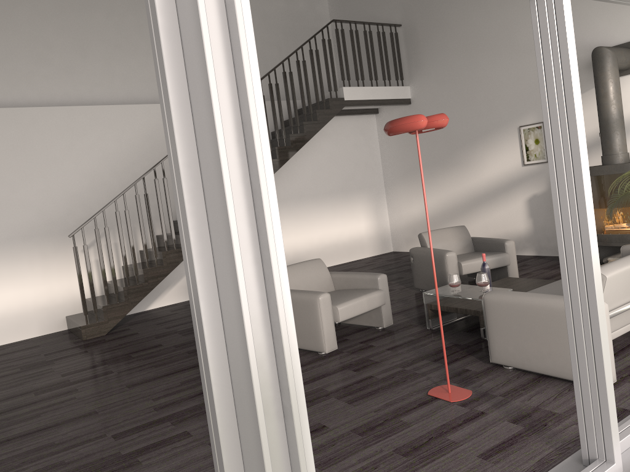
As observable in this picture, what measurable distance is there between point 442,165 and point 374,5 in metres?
3.33

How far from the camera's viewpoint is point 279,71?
1053 centimetres

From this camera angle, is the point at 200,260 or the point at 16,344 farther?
the point at 16,344

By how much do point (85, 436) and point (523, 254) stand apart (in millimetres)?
6638

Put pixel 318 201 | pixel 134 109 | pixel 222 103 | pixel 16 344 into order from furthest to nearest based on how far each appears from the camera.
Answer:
pixel 318 201
pixel 134 109
pixel 16 344
pixel 222 103

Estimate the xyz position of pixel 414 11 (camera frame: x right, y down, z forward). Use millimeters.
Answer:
(1705, -3497, 9356)

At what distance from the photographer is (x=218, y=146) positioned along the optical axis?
1.32 meters

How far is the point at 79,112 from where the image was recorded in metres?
7.53

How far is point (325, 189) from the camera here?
9808 mm

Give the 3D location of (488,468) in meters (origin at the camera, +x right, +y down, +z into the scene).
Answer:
(0.83, 1.21, 2.60)

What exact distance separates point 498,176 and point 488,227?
85cm

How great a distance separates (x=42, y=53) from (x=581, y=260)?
829 cm

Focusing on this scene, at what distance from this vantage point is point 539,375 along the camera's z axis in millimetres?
3627

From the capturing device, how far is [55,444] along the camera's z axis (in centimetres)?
359

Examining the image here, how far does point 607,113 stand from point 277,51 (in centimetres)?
621

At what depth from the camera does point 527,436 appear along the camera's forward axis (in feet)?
9.34

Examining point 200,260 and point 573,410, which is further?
point 573,410

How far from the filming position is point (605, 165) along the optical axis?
249 inches

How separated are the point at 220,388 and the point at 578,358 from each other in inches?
68.7

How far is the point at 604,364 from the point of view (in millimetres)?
2339

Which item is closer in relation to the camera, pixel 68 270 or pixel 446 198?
pixel 68 270

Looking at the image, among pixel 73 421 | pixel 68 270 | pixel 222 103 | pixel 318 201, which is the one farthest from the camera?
pixel 318 201

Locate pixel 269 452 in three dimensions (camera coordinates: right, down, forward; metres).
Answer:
(-0.11, 0.59, 1.36)
